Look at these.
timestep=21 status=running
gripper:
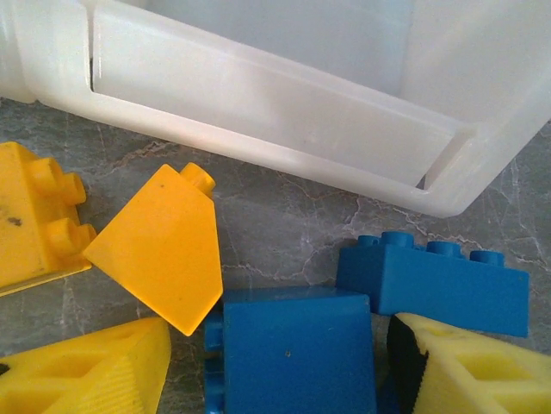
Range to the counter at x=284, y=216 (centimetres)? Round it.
12 cm.
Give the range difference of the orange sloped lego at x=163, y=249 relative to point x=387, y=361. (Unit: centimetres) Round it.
-4 cm.
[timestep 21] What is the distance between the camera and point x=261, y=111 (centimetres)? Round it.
9 cm.
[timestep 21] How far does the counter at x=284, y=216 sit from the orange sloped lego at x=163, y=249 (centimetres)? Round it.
5 cm.
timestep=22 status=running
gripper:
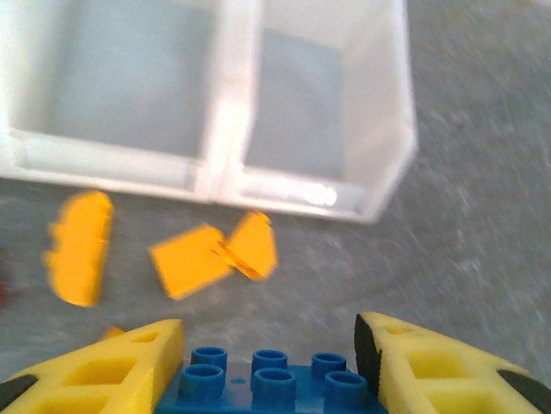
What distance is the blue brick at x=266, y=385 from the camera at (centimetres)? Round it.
7 cm.
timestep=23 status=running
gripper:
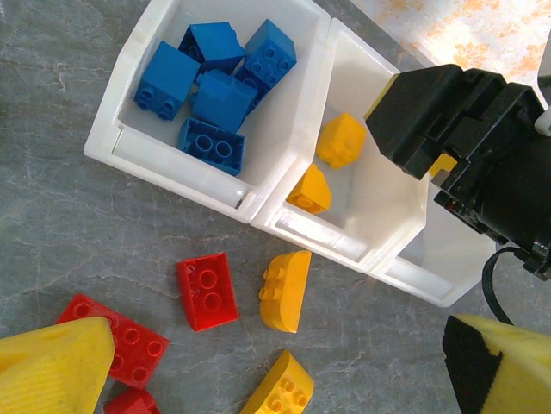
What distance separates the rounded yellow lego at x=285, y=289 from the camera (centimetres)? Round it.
25 cm.
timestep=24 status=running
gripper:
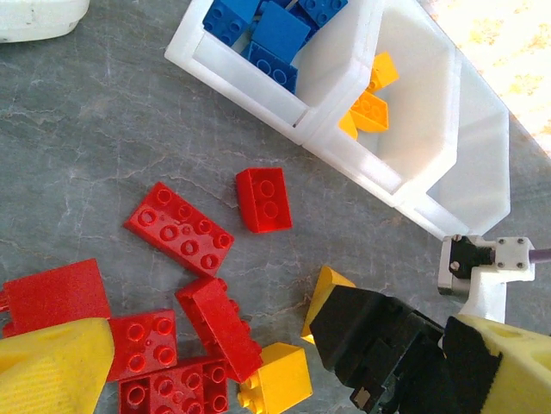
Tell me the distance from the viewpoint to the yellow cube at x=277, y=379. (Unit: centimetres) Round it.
22 cm.
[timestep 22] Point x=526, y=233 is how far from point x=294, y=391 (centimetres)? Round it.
37 cm.
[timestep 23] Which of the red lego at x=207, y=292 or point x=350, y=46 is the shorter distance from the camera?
The red lego at x=207, y=292.
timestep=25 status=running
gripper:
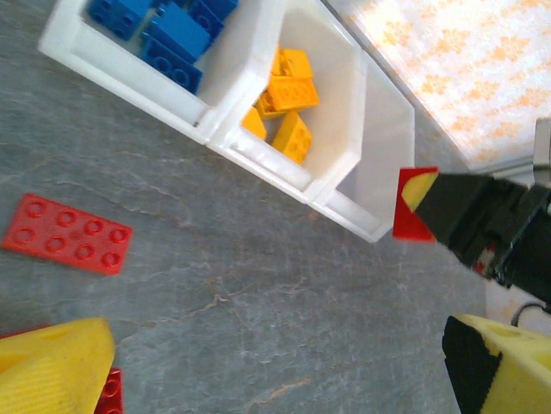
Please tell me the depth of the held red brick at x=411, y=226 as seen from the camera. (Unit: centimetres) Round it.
28 cm.
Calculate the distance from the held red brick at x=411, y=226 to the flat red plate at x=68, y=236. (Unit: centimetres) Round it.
25 cm.
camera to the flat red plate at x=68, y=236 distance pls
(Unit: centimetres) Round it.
20 cm.
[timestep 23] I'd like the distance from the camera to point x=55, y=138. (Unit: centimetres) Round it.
22 cm.
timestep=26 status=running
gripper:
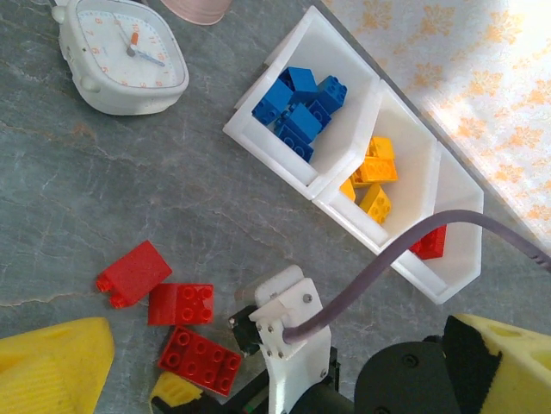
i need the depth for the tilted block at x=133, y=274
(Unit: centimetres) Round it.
24 cm.
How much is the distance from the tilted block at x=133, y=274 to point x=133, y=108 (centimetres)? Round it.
14 cm.
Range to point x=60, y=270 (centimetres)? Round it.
24 cm.
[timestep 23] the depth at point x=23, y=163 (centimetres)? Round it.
21 cm.
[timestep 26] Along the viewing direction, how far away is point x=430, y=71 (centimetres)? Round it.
59 cm.
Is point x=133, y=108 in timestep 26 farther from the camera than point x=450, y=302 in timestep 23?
No.
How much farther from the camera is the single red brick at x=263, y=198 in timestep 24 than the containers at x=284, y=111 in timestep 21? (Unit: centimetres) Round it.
16 cm.
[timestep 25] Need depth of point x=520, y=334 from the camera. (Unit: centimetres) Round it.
8 cm.
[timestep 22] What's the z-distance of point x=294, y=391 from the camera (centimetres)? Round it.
7 cm.
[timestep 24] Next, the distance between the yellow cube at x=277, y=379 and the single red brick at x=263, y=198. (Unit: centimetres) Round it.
12 cm.
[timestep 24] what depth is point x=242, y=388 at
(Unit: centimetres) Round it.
23 cm.
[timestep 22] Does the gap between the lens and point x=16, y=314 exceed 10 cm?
Yes.
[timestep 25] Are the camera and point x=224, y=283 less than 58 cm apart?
Yes.
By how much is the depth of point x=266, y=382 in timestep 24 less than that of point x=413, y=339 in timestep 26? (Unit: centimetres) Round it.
23 cm.
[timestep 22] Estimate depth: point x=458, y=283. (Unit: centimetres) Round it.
30 cm.
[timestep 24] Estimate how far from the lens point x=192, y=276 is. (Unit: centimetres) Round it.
23 cm.
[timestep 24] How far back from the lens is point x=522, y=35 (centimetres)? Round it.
53 cm.
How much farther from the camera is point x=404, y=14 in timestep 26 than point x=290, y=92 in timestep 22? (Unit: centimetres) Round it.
25 cm.
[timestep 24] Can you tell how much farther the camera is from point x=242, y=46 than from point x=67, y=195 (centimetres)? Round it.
9 cm.
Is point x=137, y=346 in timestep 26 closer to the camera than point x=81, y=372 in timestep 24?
No.
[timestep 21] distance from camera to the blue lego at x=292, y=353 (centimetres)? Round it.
8 cm.
